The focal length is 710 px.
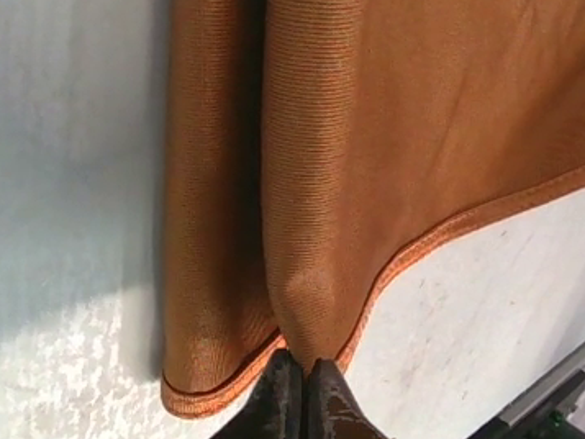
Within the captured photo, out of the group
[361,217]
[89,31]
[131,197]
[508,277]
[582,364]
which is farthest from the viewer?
[582,364]

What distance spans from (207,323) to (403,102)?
0.240 feet

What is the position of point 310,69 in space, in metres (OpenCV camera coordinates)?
(0.003, -0.025, 0.121)

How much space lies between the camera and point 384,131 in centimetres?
17.4

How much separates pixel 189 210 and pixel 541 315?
1.105ft

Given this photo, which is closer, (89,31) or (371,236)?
(89,31)

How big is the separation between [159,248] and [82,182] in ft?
0.087

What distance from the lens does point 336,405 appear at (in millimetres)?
106

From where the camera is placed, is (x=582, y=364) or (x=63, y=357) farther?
(x=582, y=364)

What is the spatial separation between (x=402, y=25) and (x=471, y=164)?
69mm

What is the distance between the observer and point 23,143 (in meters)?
0.112

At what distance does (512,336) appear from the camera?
0.390 metres

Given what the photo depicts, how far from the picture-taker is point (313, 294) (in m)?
0.135

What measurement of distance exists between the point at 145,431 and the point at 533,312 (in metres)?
0.292

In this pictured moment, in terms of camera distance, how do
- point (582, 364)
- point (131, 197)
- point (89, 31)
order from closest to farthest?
point (89, 31) → point (131, 197) → point (582, 364)

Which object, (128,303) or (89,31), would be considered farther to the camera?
(128,303)

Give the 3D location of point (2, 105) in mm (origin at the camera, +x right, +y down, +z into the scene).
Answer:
(-43, -17, 107)

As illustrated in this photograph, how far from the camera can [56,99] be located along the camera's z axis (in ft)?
0.371

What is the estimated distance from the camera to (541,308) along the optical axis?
1.347 feet

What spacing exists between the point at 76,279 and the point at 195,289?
24mm

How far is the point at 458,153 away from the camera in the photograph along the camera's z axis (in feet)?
0.688

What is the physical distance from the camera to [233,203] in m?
0.139

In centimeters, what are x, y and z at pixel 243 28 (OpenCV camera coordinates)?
(-0.8, -3.2, 12.4)
